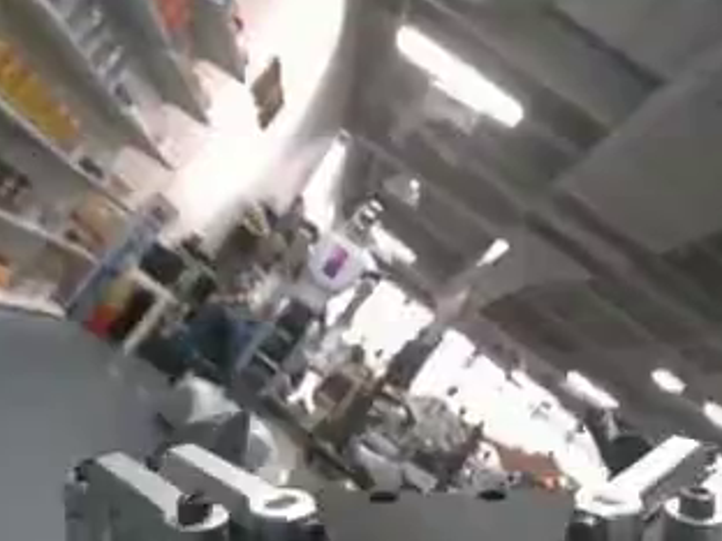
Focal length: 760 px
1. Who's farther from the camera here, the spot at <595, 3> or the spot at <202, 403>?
The spot at <595, 3>
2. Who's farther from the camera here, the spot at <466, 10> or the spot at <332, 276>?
The spot at <466, 10>
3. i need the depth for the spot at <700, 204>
About 4.75 m
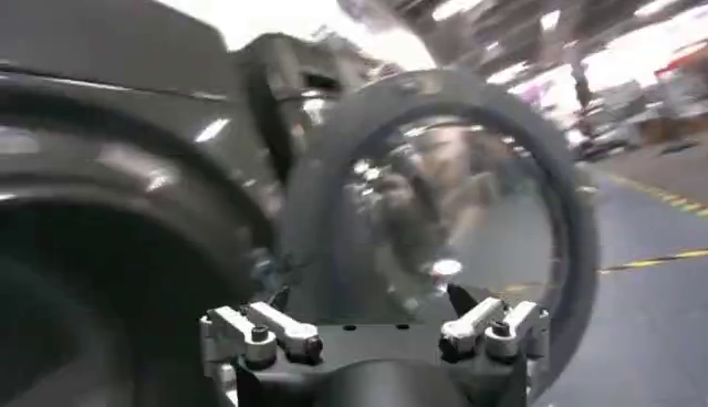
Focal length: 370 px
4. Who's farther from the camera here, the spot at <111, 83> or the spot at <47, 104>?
The spot at <111, 83>
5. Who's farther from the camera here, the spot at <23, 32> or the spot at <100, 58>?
The spot at <100, 58>
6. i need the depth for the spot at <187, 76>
About 0.50 m
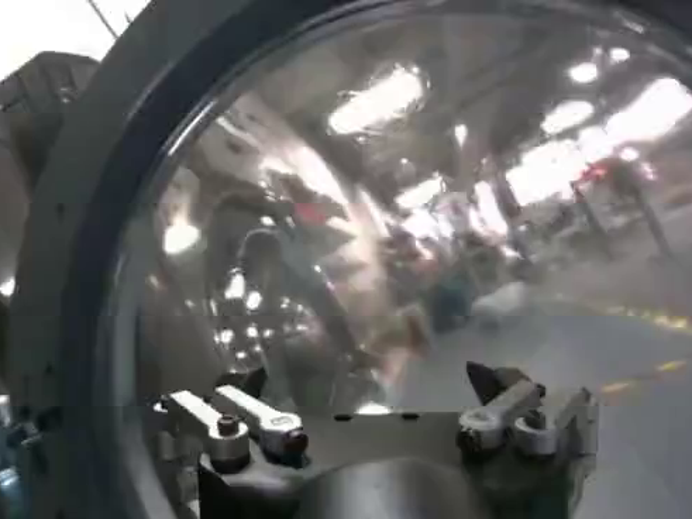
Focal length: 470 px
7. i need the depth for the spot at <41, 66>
About 0.52 m
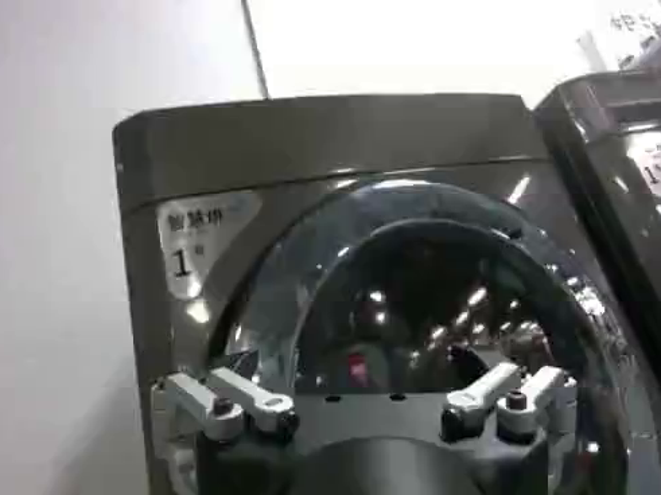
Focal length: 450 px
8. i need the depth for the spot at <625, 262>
About 0.71 m
